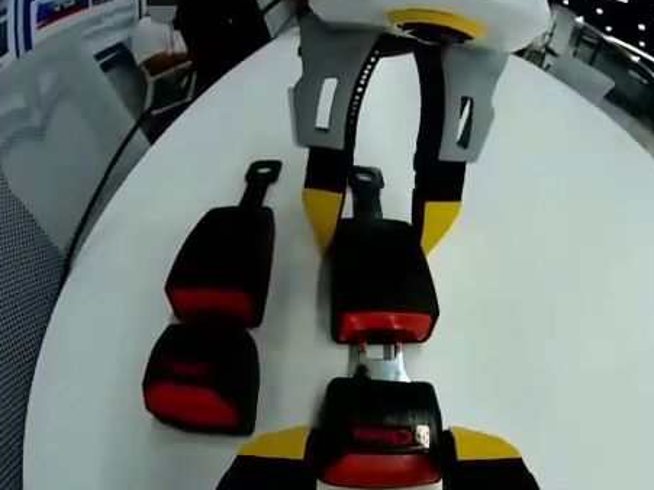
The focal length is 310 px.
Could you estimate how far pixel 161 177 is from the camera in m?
0.26

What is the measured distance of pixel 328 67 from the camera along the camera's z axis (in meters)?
0.12

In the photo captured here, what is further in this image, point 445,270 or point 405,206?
point 405,206

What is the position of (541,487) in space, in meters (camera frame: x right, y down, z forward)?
(0.110, 0.127, 0.093)

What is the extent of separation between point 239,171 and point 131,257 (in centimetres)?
11.8

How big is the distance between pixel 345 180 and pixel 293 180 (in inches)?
4.00

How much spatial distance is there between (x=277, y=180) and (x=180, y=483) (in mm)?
224

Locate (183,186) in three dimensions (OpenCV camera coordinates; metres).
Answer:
(-0.128, -0.054, 0.249)

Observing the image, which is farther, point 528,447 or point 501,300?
point 501,300

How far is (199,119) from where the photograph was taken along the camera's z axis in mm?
343

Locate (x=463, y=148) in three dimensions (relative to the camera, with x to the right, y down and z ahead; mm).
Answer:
(71, -54, 147)

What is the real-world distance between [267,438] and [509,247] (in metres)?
0.21

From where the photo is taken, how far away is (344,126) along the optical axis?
142 mm

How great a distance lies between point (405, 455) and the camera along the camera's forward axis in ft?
0.30

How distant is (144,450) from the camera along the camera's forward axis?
0.367 ft

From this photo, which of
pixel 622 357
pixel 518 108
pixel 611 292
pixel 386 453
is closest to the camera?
pixel 386 453

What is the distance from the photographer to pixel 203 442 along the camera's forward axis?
11.9cm

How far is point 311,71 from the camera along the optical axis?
0.407ft

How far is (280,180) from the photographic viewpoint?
252 mm

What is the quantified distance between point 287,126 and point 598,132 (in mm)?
737

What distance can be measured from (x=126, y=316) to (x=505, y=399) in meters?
0.23

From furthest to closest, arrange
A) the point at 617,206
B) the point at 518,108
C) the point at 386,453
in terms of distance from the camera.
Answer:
the point at 518,108 → the point at 617,206 → the point at 386,453

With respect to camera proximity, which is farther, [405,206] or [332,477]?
[405,206]
